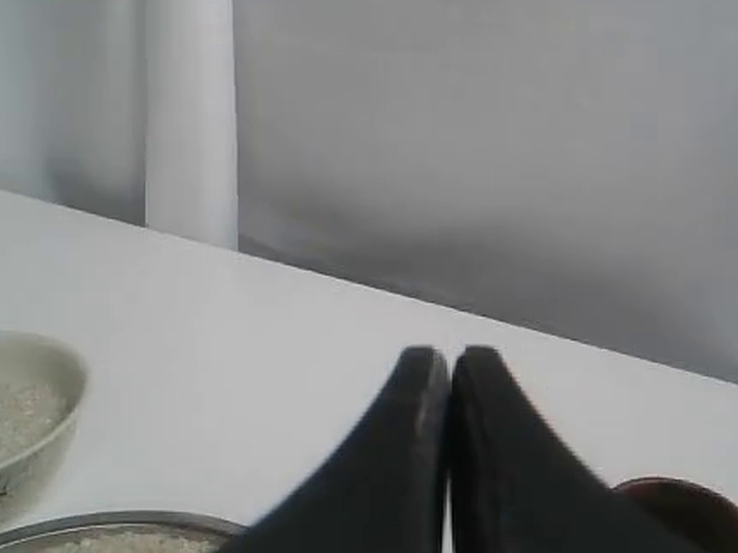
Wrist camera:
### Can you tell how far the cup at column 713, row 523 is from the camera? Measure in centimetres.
34.2

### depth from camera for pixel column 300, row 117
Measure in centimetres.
69.0

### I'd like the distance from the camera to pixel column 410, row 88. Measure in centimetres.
63.2

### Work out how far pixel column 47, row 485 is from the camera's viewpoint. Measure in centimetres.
45.3

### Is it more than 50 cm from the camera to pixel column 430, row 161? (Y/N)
Y

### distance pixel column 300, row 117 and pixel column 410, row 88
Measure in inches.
4.1

